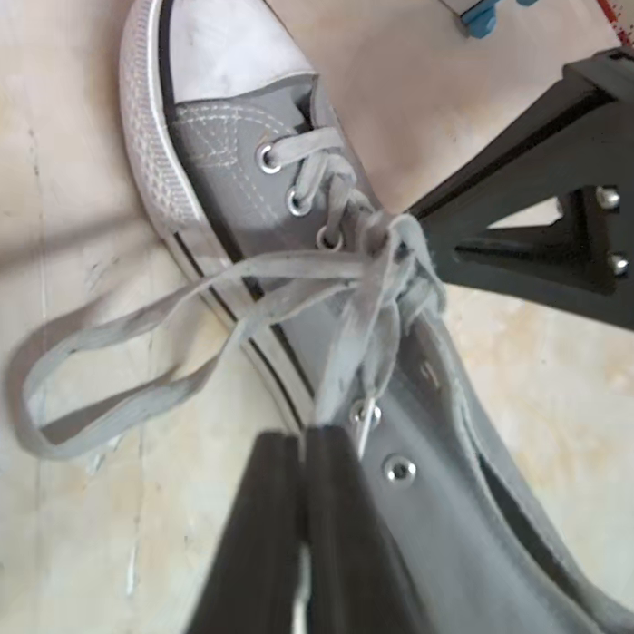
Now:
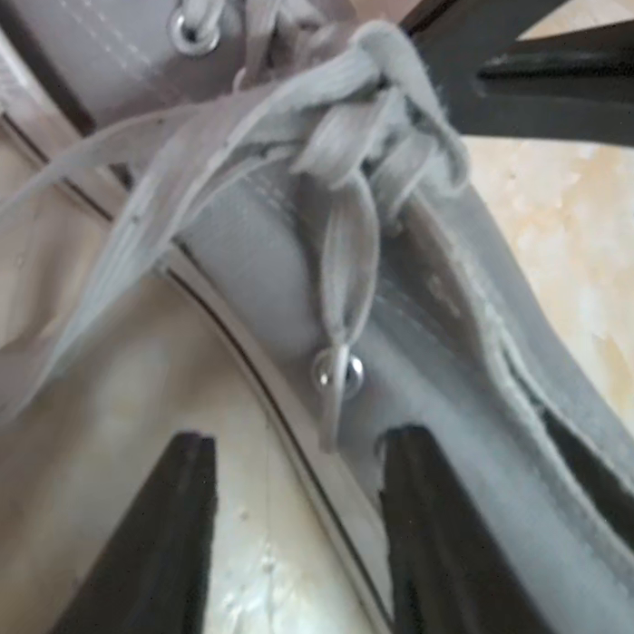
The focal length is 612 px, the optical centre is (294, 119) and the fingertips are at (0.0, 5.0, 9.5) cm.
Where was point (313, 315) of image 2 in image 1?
[357, 378]
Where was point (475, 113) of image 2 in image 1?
[451, 271]
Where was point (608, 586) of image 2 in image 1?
[508, 565]
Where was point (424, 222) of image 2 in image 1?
[425, 329]
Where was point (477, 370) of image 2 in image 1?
[443, 424]
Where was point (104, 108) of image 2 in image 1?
[248, 242]
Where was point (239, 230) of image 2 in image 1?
[320, 324]
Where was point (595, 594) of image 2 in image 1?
[501, 568]
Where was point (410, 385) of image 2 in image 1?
[406, 428]
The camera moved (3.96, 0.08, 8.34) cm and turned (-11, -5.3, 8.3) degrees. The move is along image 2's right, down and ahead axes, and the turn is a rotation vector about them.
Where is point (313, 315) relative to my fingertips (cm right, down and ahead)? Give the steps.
Same point in image 1: (357, 378)
Lens distortion: small
Corrected for the turn = (357, 378) rotated by (11, 5.3, -8.3) degrees = (437, 237)
Parallax in x = 437 − 313 = 124 px
Pixels from centre = 437 − 294 = 143 px
Depth = (focal length × move right − pixels from centre × move ahead) / parallax = (612 × 3.96 − 143 × 8.34) / 124 = (2423.52 − 1192.62) / 124 = 1230.9 / 124 = 9.9 cm
Right of the camera ≈ 0.3 cm
Down from the camera ≈ 3.0 cm
From the fingertips = (right, down, depth) − fingertips = (0.3, 3.0, 9.9) − (0.0, 5.0, 9.5) = (0.3, -2.0, 0.4) cm
Between the fingers? maybe
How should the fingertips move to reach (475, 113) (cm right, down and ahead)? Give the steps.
Same point in image 1: (451, 271)
Lens distortion: small
Corrected for the turn = (451, 271) rotated by (11, 5.3, -8.3) degrees = (520, 125)
Parallax in x = 520 − 475 = 45 px
Pixels from centre = 520 − 294 = 226 px
Depth = (focal length × move right − pixels from centre × move ahead) / parallax = (612 × 3.96 − 226 × 8.34) / 45 = (2423.52 − 1884.84) / 45 = 538.68 / 45 = 12.0 cm
Right of the camera = (x − centre x) × depth / focal length = (475 − 294) × 12.0 / 612 = 3.5 cm
Down from the camera = (y − centre y) × depth / focal length = (113 − 119) × 12.0 / 612 = -0.1 cm
From the fingertips = (right, down, depth) − fingertips = (3.5, -0.1, 12.0) − (0.0, 5.0, 9.5) = (3.5, -5.1, 2.5) cm
Between the fingers? no
